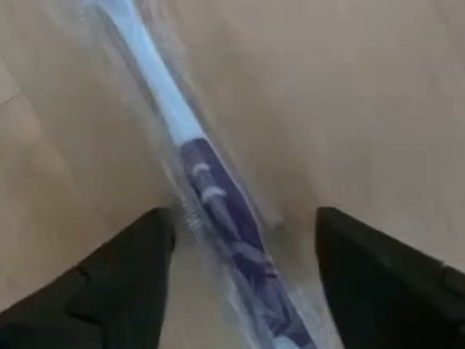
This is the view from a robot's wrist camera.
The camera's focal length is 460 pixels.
**To get my fingers lined up with the wrapped toothbrush at [193, 180], which way and how far do I move sideways? Use a full sentence.**
For the fingers to line up with the wrapped toothbrush at [193, 180], the hand should shift 0.4 inches to the left.

**Give me the depth of the wrapped toothbrush at [193, 180]. Use a full sentence.**
The wrapped toothbrush at [193, 180] is at a depth of 4.2 inches.

